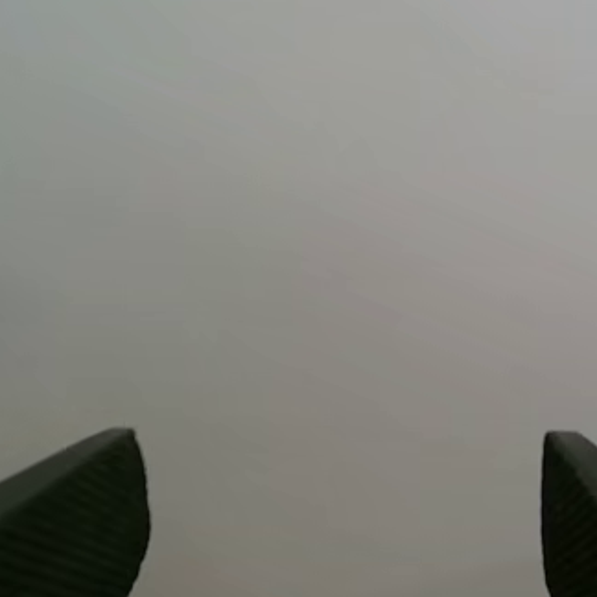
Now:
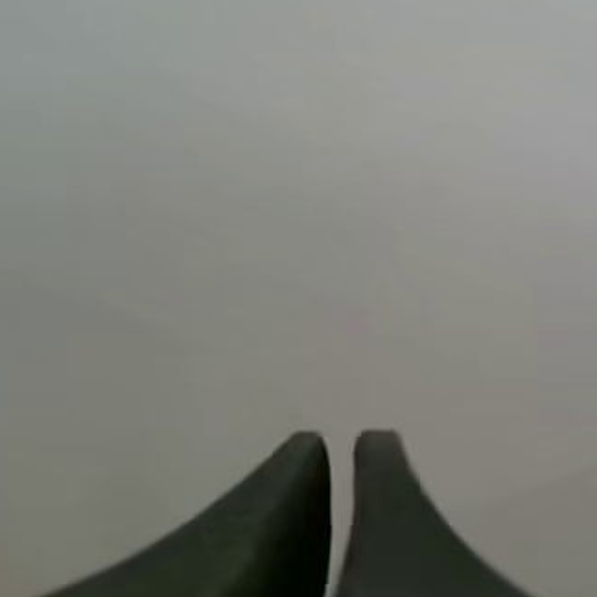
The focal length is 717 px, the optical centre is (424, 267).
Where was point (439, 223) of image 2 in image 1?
[473, 285]
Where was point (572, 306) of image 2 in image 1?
[590, 383]
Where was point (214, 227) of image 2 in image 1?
[259, 259]
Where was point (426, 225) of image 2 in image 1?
[461, 285]
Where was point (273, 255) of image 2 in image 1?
[311, 293]
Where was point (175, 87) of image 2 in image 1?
[245, 123]
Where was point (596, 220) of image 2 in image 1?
out of view
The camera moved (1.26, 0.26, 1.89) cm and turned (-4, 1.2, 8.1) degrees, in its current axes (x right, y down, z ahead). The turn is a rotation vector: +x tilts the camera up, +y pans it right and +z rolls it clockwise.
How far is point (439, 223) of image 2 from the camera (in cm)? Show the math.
Same point in image 1: (473, 285)
Lens distortion: small
Corrected for the turn = (473, 285) rotated by (4, -1.2, -8.1) degrees = (457, 229)
Parallax in x = 457 - 439 = 18 px
Pixels from centre = 457 - 424 = 33 px
Depth = (focal length × move right - pixels from centre × move ahead) / parallax = (717 × 1.26 - 33 × 1.89) / 18 = (903.42 - 62.37) / 18 = 841.05 / 18 = 46.7 cm
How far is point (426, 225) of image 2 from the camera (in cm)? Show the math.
Same point in image 1: (461, 285)
Lens distortion: small
Corrected for the turn = (461, 285) rotated by (4, -1.2, -8.1) degrees = (445, 231)
Parallax in x = 445 - 426 = 19 px
Pixels from centre = 445 - 424 = 21 px
Depth = (focal length × move right - pixels from centre × move ahead) / parallax = (717 × 1.26 - 21 × 1.89) / 19 = (903.42 - 39.69) / 19 = 863.73 / 19 = 45.5 cm
